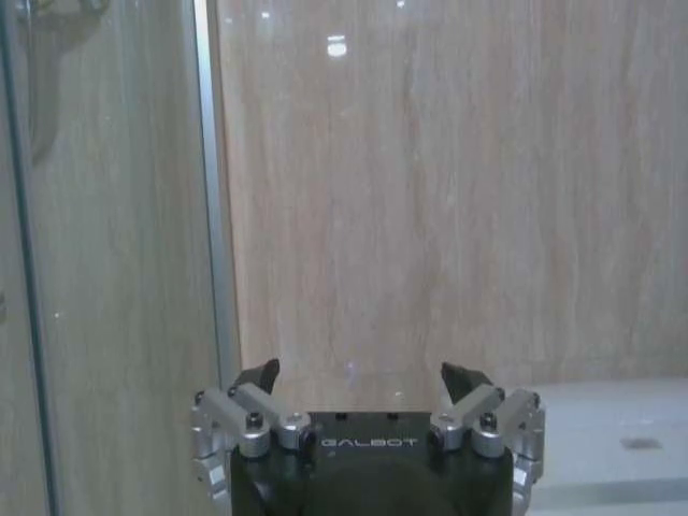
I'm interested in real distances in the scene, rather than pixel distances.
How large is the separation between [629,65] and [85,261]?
1058 mm

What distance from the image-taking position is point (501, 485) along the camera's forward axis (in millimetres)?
111

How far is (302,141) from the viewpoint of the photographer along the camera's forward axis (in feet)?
2.14

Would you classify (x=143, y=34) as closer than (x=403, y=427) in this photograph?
No

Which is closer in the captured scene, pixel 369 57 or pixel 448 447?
pixel 448 447

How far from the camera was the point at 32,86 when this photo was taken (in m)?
0.65

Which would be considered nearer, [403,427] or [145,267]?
[403,427]

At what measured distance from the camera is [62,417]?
0.65 meters

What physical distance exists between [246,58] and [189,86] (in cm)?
11.2

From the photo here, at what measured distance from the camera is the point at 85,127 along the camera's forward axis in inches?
25.49

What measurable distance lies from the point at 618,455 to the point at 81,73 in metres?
0.96

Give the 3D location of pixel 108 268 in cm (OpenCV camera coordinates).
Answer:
(-45.4, 0.5, 65.5)

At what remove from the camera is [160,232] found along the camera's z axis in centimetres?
65.6

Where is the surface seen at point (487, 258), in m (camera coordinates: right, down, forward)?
(0.263, -0.008, 0.651)

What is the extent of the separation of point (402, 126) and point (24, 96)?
0.71m

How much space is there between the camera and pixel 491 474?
112 mm

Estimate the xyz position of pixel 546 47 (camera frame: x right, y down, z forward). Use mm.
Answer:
(374, -305, 644)

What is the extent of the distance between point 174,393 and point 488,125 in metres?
0.71

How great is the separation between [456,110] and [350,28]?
0.750ft

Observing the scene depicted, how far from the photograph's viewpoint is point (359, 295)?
650 millimetres

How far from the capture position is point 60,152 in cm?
64.6
